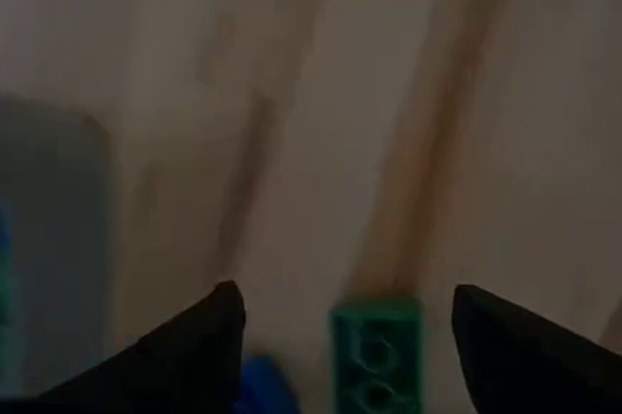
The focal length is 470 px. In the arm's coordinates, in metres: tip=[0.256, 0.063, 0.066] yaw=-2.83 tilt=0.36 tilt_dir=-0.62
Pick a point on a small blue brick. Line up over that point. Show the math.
Small blue brick: pixel (267, 413)
Spot straight below the gripper: (380, 267)
Offset right in the image ≈ -0.040 m
Offset up in the image ≈ -0.053 m
Image right, in the arm's axes = (cos(yaw), sin(yaw)) = (cos(-2.83), sin(-2.83)) = (-0.952, -0.307)
Image up, in the arm's axes = (-sin(yaw), cos(yaw)) = (0.307, -0.952)
Move = offset right * image right + offset up * image up = -0.040 * (-0.952, -0.307) + (-0.053) * (0.307, -0.952) = (0.022, 0.063) m
Target = tip + move = (0.256, 0.063) + (0.022, 0.063) = (0.278, 0.126) m
Distance to move = sqrt(0.022^2 + 0.063^2) = 0.067 m
Already lined up (within 0.02 m)? 0.067 >= 0.02, so no
